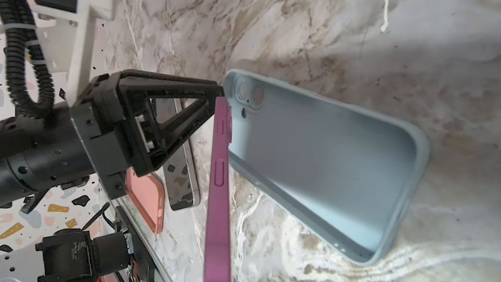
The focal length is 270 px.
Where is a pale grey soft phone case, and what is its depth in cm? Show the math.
Location: (336, 159)
Edge pixels: (294, 214), (331, 99)
Apparent size = √((331 - 294)² + (214 - 99)²) = 121 px
Real size ≈ 7.5 cm
Depth = focal length × real size / apparent size = 270 × 7.5 / 121 = 16.7 cm
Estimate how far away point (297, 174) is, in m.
0.185
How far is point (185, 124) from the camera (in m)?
0.222
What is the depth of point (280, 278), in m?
0.204
